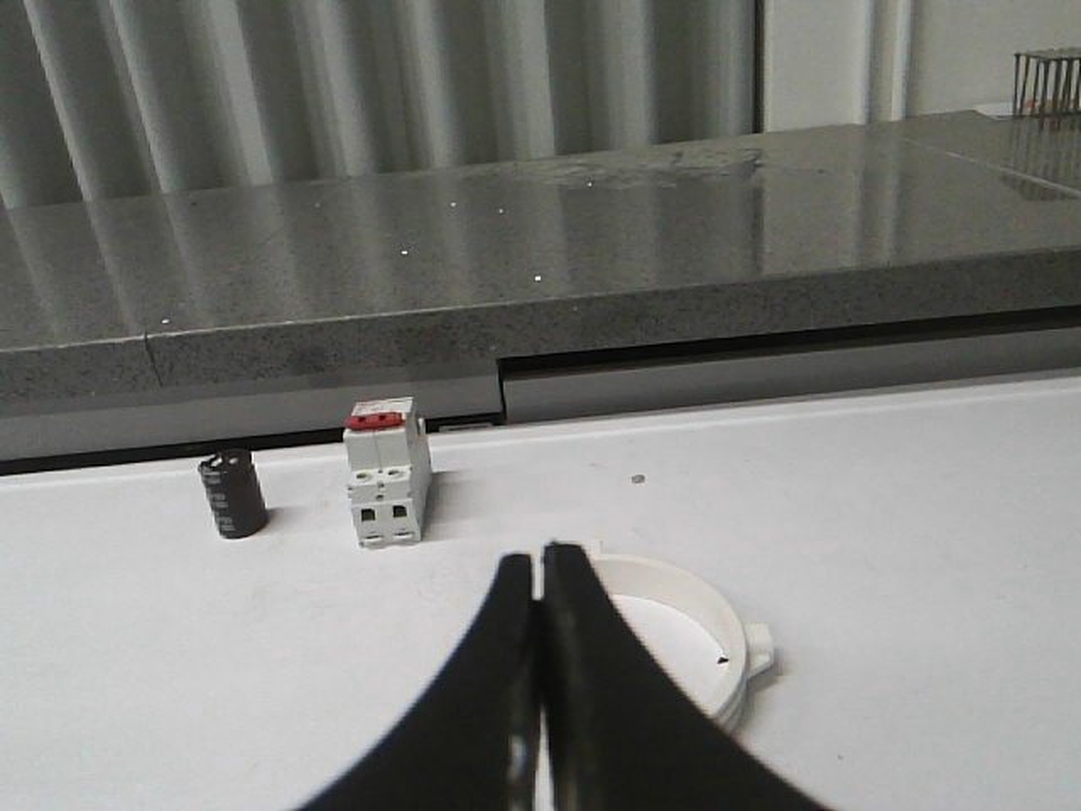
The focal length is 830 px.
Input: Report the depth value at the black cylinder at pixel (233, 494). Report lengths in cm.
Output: The black cylinder at pixel (233, 494) sits about 48.9 cm away.
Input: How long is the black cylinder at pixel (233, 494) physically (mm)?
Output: close to 53 mm
